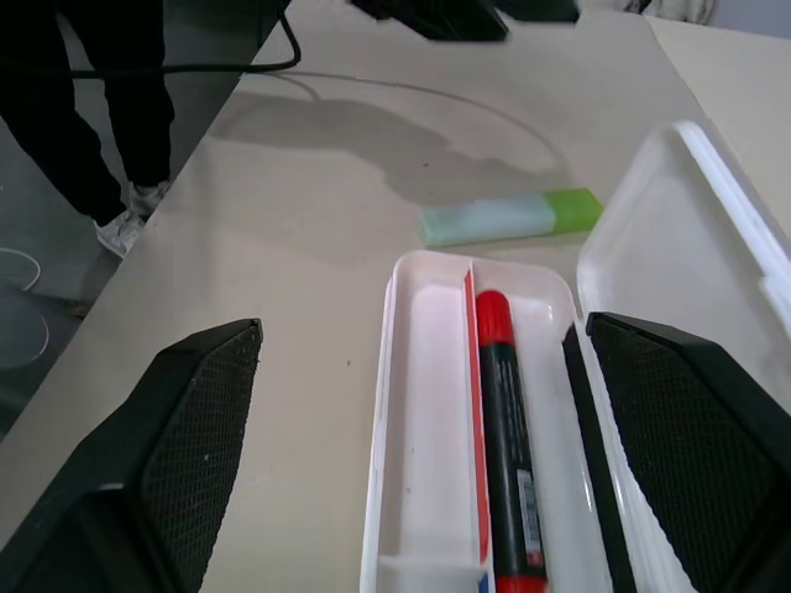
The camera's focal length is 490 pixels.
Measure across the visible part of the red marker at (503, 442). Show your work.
Physical size ≈ 1.6 cm
Endpoints: (486, 444), (528, 440)
Size in the image = √((528 - 486)² + (444 - 440)²) = 42 px
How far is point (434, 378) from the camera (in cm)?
21.3
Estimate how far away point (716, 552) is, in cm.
6.5
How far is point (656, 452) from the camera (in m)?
0.08
